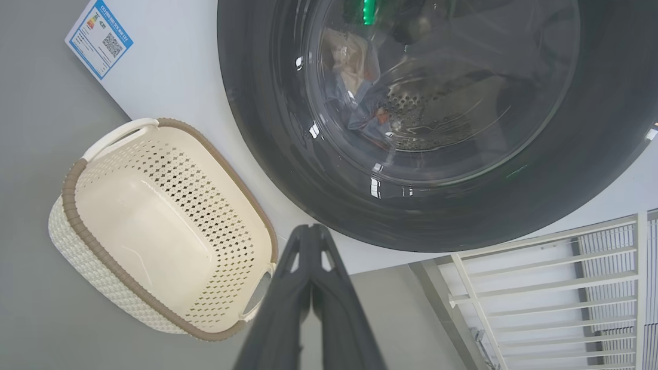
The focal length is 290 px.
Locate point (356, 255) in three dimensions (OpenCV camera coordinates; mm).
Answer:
(48, 126, 520)

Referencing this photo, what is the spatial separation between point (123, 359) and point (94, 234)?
17.2 cm

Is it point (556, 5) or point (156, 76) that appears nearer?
point (556, 5)

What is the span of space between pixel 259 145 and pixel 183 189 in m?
0.196

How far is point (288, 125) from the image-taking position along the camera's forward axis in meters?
0.368

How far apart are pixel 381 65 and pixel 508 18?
0.150 m

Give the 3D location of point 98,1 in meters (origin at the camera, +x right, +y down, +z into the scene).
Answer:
(-0.307, -0.245, 0.359)

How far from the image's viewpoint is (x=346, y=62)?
407 mm

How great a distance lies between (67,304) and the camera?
1.092 feet

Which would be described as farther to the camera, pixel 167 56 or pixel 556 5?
pixel 167 56

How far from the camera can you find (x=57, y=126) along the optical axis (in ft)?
1.247

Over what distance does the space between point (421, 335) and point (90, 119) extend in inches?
54.63

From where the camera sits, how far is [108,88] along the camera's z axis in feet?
1.420

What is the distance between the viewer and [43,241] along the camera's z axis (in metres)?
0.333

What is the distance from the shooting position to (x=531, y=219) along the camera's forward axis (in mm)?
351

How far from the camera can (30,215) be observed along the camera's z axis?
33.0cm
